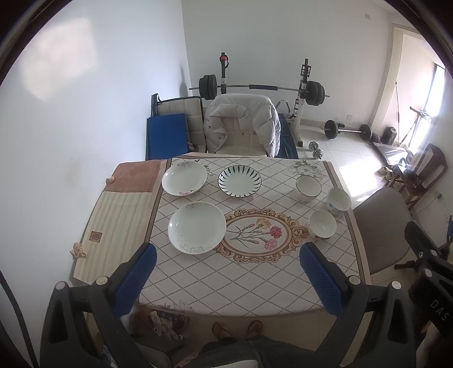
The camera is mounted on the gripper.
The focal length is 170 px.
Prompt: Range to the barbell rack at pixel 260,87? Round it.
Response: Maybe 175 cm.

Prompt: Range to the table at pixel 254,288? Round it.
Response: Maybe 48 cm.

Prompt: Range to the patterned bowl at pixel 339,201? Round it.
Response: Maybe 62 cm.

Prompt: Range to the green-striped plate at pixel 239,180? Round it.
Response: Maybe 76 cm.

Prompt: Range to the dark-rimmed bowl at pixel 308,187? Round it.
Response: Maybe 69 cm.

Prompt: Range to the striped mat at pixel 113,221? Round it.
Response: Maybe 65 cm.

